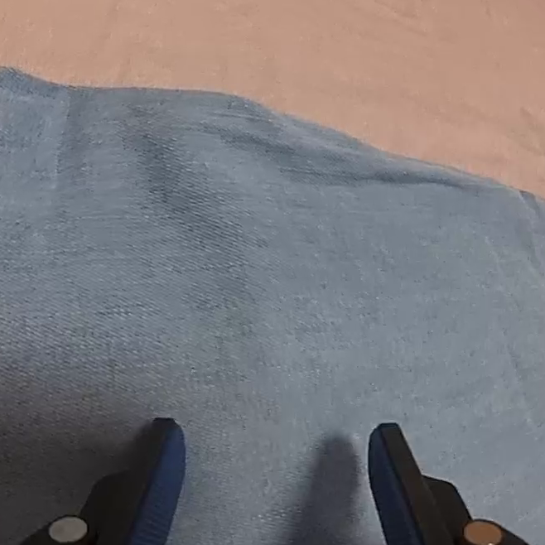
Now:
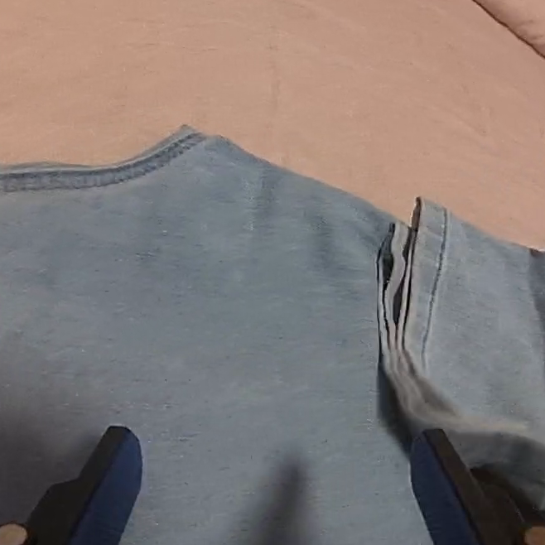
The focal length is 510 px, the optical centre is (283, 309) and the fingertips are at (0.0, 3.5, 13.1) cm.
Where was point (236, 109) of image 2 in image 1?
[59, 30]
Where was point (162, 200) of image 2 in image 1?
out of view
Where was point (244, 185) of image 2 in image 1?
[44, 120]
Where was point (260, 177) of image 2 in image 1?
[66, 107]
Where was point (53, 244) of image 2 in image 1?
out of view
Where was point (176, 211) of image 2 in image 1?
out of view
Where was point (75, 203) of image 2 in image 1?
out of view
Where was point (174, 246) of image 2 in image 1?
out of view
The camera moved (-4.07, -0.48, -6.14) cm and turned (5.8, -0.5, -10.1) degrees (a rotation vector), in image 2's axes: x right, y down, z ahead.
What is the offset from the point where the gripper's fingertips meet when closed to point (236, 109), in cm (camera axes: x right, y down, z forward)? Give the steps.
In image 1: (59, 30)
Lens distortion: too large to triangulate
Depth: about 22.4 cm
Right of the camera: about -2.2 cm
Down from the camera: about -9.3 cm
Offset = (right, down, depth) - fingertips = (-2.2, -9.3, 22.4) - (0.0, 3.5, 13.1) = (-2.2, -12.8, 9.3) cm
Would closing now pinch that exact spot? no
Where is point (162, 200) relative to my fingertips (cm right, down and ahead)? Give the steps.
In image 1: out of view, so can't triangulate
Depth: about 16.7 cm
Right of the camera: about -4.1 cm
Down from the camera: about -3.7 cm
Offset = (right, down, depth) - fingertips = (-4.1, -3.7, 16.7) - (0.0, 3.5, 13.1) = (-4.1, -7.2, 3.6) cm
Would closing now pinch that exact spot? no
